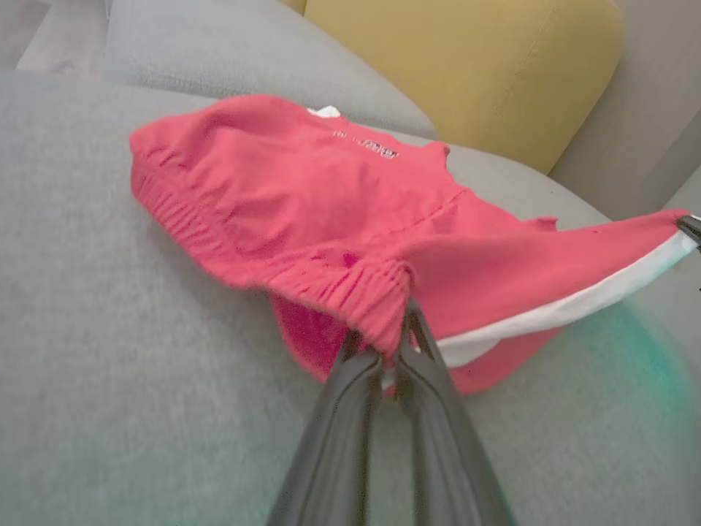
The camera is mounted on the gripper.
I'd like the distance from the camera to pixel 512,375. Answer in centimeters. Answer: 18.6 centimeters
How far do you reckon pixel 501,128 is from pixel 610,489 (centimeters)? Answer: 70.3 centimeters
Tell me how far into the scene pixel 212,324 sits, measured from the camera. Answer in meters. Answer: 0.150 meters
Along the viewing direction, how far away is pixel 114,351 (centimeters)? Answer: 13.0 centimeters
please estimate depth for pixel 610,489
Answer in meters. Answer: 0.159 meters
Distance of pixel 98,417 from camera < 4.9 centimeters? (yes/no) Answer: no
